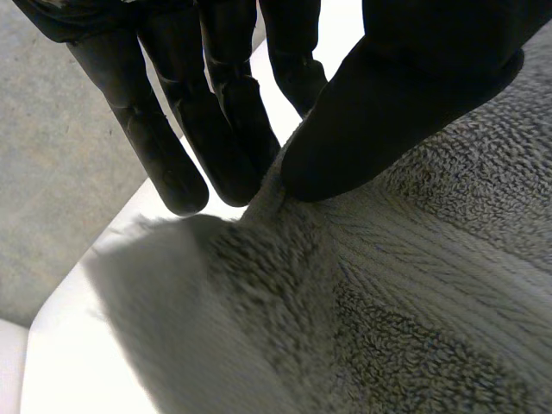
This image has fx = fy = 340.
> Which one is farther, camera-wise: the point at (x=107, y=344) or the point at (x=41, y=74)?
point at (x=41, y=74)
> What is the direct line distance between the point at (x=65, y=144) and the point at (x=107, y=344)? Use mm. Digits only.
356
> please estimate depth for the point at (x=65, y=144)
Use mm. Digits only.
561
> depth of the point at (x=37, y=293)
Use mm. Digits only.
585
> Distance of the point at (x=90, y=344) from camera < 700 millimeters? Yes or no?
yes
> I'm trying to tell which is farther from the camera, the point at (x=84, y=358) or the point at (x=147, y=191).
point at (x=147, y=191)
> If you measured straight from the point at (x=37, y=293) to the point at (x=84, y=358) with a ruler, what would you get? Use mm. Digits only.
271
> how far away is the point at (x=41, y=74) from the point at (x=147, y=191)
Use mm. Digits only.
238
